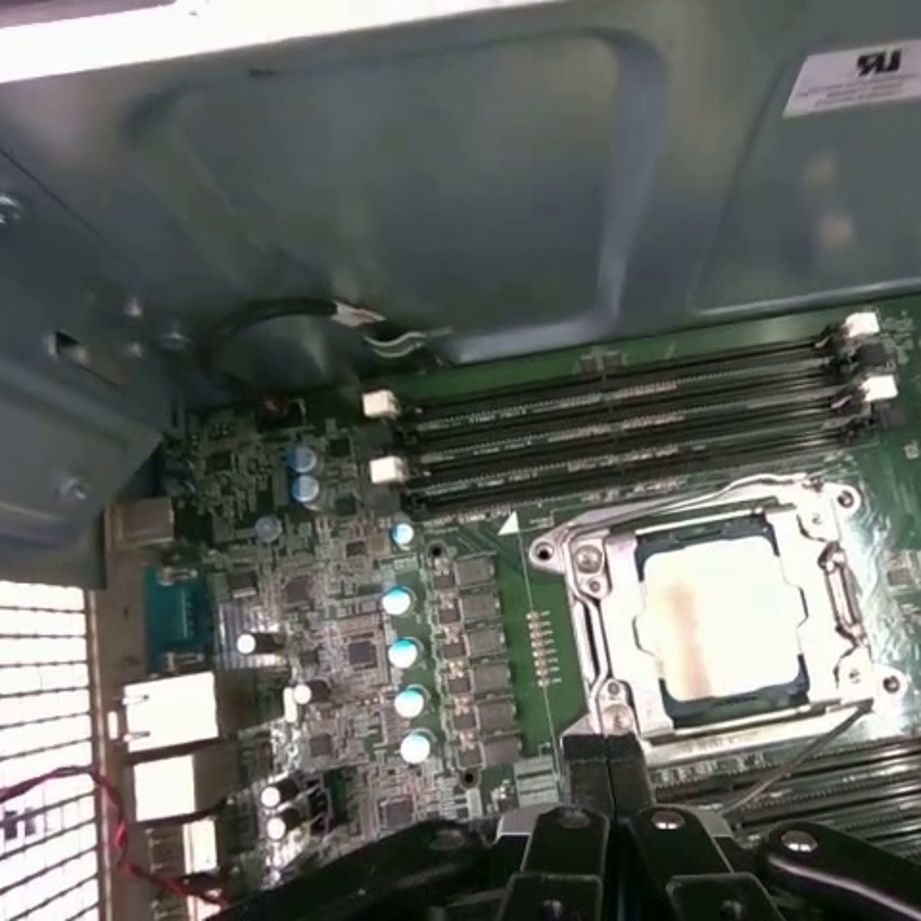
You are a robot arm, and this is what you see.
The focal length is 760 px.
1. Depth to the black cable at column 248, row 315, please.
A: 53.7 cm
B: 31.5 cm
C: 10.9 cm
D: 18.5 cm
D: 18.5 cm
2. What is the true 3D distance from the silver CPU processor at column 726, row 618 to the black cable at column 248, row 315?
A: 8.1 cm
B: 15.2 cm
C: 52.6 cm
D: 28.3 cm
B: 15.2 cm
